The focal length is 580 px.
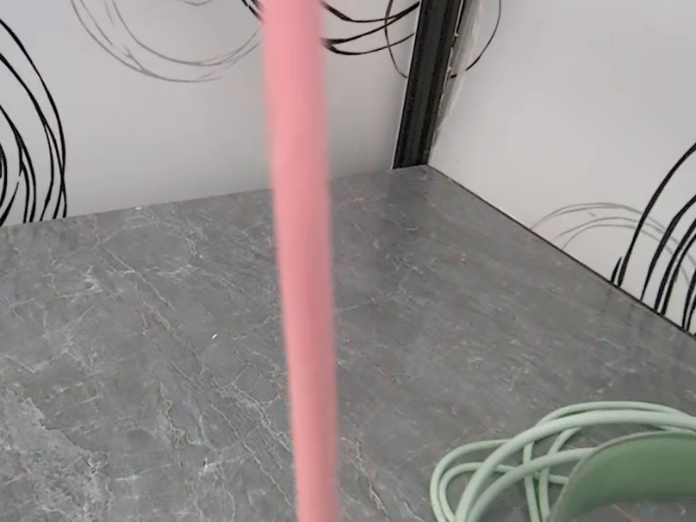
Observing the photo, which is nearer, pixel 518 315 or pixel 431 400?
pixel 431 400

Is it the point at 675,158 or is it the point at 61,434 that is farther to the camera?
the point at 675,158

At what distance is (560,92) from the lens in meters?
0.592

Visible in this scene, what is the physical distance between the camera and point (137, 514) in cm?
25.5

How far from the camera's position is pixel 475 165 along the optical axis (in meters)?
0.684

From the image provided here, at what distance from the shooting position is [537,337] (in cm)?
42.6

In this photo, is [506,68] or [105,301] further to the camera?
[506,68]

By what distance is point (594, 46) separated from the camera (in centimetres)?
56.2

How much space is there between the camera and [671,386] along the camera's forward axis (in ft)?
1.316

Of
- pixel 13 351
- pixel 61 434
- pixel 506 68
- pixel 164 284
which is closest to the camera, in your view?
pixel 61 434

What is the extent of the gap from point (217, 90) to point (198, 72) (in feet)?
0.083

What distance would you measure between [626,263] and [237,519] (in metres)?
0.416

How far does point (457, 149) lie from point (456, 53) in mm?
96

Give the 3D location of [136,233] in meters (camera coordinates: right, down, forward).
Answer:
(-0.181, -0.021, 0.475)

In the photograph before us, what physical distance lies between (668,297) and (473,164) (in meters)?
0.248

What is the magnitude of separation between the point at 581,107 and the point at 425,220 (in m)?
0.164

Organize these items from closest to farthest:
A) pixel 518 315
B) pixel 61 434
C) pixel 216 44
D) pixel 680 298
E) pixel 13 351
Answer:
pixel 61 434 → pixel 13 351 → pixel 518 315 → pixel 680 298 → pixel 216 44

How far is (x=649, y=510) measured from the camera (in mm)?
310

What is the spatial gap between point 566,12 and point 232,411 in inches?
18.31

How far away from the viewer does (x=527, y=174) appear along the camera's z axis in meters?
0.628

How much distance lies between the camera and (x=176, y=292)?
16.18 inches

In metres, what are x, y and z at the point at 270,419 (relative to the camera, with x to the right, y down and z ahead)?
(-0.045, 0.086, 0.321)

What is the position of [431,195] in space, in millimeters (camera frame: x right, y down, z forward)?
(78, -57, 609)
